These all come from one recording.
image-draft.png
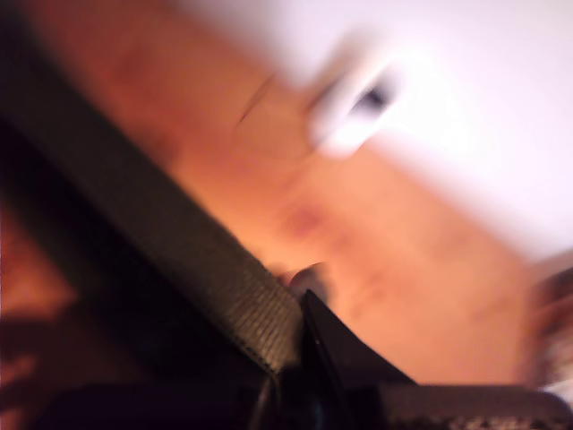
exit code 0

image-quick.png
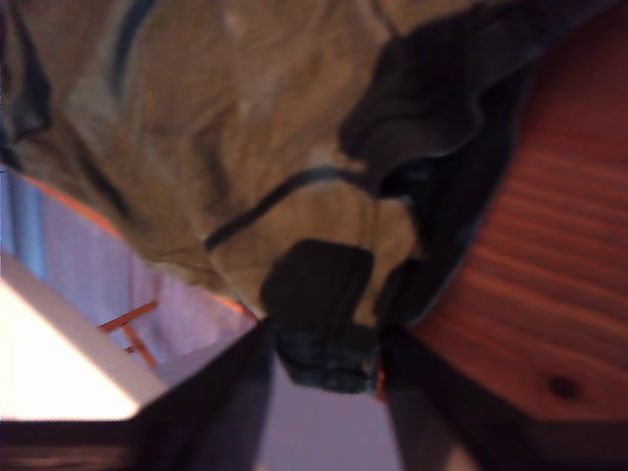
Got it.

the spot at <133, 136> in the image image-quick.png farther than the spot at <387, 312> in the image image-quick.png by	7 cm
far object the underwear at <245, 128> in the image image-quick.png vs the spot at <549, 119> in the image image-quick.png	The underwear at <245, 128> in the image image-quick.png
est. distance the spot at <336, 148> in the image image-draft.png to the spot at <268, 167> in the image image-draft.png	11 cm
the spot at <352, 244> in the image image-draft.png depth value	48 cm
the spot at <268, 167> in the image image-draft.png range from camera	49 cm
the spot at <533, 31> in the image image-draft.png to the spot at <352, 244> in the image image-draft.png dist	30 cm
